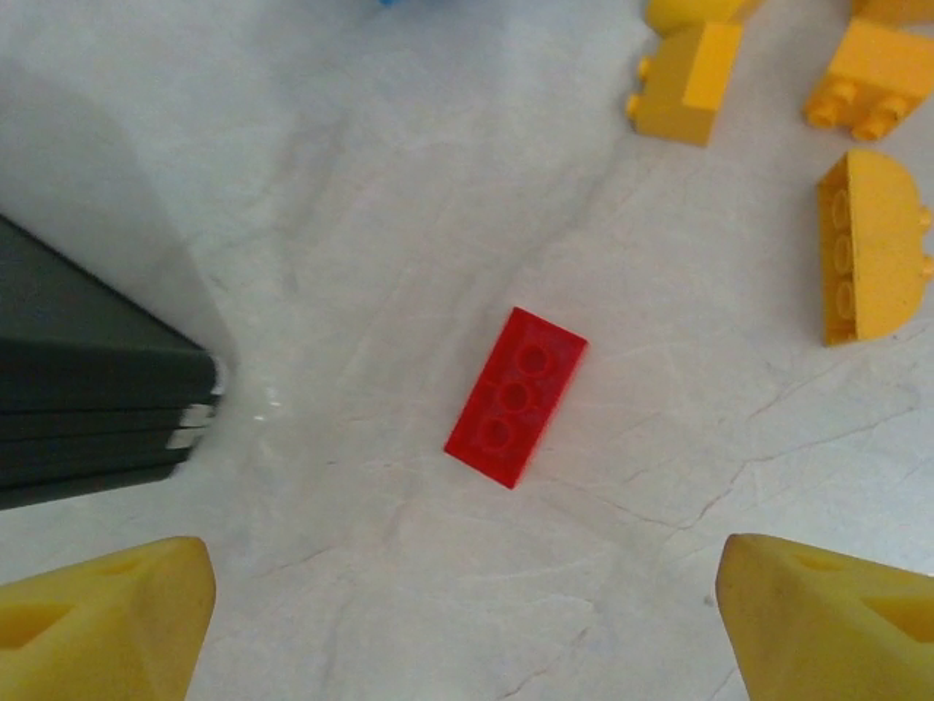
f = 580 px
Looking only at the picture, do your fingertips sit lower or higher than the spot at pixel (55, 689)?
The fingertips are higher in the picture.
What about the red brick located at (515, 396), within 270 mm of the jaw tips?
Yes.
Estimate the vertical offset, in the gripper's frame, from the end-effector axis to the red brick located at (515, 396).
The gripper's vertical error to the red brick located at (515, 396), expressed in its own frame, is 39 mm down.
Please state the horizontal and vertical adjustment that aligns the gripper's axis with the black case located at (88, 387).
The alignment correction needed for the black case located at (88, 387) in the gripper's own frame is 131 mm left and 26 mm down.
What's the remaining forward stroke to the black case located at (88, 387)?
In the pointing direction, the distance still to close between the jaws and the black case located at (88, 387) is 106 mm.
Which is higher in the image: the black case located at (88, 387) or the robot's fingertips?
The black case located at (88, 387) is higher in the image.
